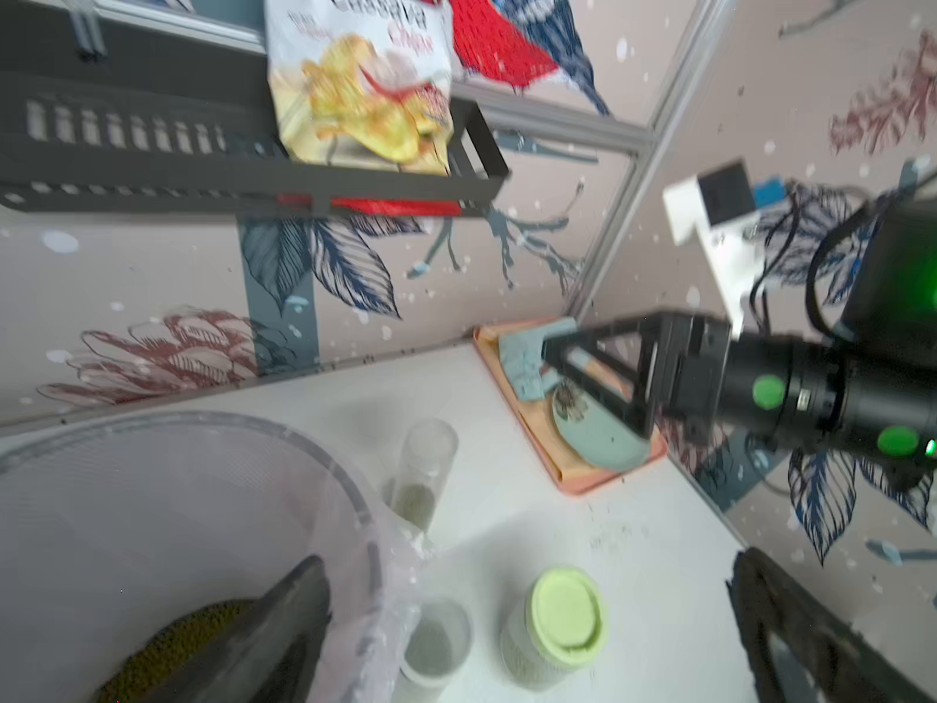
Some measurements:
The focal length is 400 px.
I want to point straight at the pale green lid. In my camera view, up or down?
down
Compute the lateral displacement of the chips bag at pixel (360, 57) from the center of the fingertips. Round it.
15 centimeters left
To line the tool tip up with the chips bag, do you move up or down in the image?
up
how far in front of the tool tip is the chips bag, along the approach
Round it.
approximately 37 centimeters
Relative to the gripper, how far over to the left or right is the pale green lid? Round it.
4 centimeters right
